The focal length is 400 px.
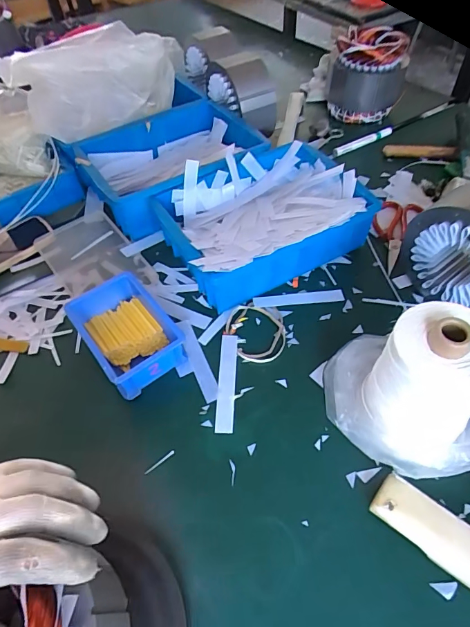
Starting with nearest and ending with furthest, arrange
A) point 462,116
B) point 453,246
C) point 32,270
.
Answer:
point 453,246, point 32,270, point 462,116

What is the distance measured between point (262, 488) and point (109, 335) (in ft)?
0.881

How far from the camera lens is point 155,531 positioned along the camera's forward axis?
0.391 meters

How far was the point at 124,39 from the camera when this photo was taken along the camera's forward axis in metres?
0.614

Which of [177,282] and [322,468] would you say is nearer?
[322,468]

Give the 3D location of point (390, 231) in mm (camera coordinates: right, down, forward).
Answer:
(247, -130, 627)

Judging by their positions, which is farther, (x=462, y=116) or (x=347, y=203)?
(x=462, y=116)

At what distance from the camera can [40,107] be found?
2.226 ft

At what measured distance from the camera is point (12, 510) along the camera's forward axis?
240mm

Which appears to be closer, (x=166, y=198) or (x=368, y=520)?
(x=368, y=520)

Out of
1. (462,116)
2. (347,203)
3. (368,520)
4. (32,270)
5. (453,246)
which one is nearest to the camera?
(368,520)

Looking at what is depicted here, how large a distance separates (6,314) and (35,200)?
21.1cm

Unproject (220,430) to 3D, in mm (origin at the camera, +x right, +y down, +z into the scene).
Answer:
(-17, 134, 453)

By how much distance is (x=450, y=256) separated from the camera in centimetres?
49.0

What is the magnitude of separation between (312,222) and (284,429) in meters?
0.258

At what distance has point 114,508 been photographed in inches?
15.90

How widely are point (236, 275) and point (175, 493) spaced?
0.251 m

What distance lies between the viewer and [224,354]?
0.506 metres

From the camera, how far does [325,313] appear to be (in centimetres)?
54.3

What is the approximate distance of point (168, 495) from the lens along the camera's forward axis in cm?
41.5

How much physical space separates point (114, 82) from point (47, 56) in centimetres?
10.0

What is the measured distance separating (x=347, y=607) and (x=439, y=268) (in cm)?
39.3

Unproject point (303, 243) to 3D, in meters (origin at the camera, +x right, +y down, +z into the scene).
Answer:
(0.085, -0.087, 0.496)
